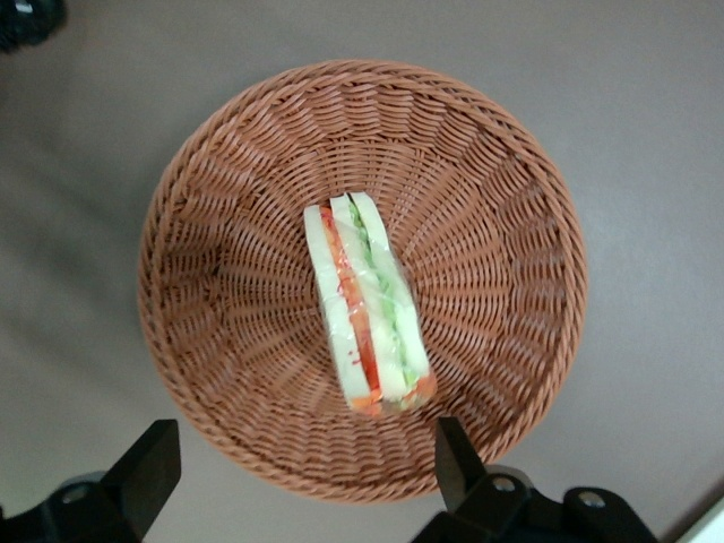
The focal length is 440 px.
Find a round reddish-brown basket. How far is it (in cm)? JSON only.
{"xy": [227, 204], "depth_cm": 31.2}
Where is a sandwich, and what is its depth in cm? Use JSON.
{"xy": [364, 303], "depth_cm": 24.1}
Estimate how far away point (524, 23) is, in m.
0.305
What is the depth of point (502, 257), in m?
0.319
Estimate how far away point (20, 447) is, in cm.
36.9
